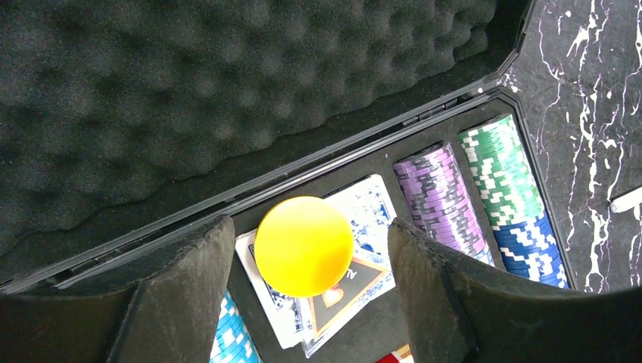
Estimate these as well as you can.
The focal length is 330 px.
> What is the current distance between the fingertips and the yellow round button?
1.7 centimeters
